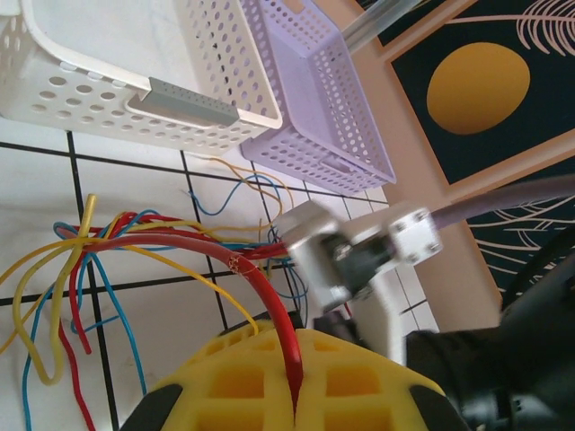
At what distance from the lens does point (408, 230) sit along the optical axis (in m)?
0.132

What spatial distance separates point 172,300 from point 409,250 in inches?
7.65

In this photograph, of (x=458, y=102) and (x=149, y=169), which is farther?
(x=458, y=102)

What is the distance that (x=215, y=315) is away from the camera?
0.956 ft

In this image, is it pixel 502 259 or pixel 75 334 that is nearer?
pixel 75 334

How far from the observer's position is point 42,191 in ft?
0.749

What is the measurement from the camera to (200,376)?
0.223 ft

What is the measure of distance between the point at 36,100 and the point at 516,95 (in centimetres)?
74.0

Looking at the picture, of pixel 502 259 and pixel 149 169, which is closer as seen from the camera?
pixel 149 169

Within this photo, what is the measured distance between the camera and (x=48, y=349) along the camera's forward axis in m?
0.196

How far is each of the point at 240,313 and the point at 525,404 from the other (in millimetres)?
216

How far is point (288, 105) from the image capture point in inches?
14.22

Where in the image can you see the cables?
(131, 240)

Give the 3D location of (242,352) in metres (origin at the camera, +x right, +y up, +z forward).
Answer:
(-0.009, -0.029, 0.077)

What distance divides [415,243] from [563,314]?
0.187ft

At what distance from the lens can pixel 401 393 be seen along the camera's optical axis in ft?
0.204

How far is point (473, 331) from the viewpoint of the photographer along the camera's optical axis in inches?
7.41

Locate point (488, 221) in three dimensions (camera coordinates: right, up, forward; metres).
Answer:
(0.386, -0.007, 0.673)
